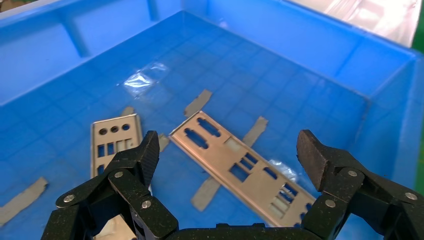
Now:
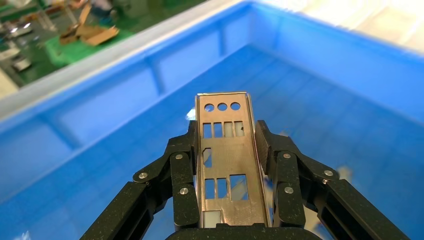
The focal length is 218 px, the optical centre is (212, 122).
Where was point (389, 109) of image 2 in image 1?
[306, 67]
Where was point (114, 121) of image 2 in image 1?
[24, 85]
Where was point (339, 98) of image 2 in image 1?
[264, 58]
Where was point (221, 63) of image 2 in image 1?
[152, 28]
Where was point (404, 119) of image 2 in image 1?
[318, 75]
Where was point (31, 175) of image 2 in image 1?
out of view
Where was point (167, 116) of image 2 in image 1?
[90, 79]
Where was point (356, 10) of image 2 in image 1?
out of view
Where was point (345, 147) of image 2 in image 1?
[266, 100]
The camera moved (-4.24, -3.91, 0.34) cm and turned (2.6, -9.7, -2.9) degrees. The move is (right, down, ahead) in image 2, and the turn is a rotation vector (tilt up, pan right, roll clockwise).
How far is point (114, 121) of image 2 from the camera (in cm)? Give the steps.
Match in image 1: (24, 85)
Lens distortion: small
Without the rotation = (24, 85) rotated by (-2.6, 9.7, 2.9) degrees = (83, 91)
Disparity in x = 83 - 114 = -31 px
Pixels from centre = 83 - 212 = -129 px
Depth = (focal length * move right - pixels from centre * move ahead) / disparity = (218 * (-4.24) - (-129) * 0.34) / (-31) = (-924.32 - (-43.86)) / (-31) = -880.46 / (-31) = 28.4 cm
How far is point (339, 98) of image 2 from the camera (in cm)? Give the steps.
Match in image 1: (264, 58)
Lens distortion: small
Without the rotation = (264, 58) rotated by (-2.6, 9.7, 2.9) degrees = (307, 69)
Disparity in x = 307 - 339 = -32 px
Pixels from centre = 307 - 212 = 95 px
Depth = (focal length * move right - pixels from centre * move ahead) / disparity = (218 * (-4.24) - 95 * 0.34) / (-32) = (-924.32 - 32.3) / (-32) = -956.62 / (-32) = 29.9 cm
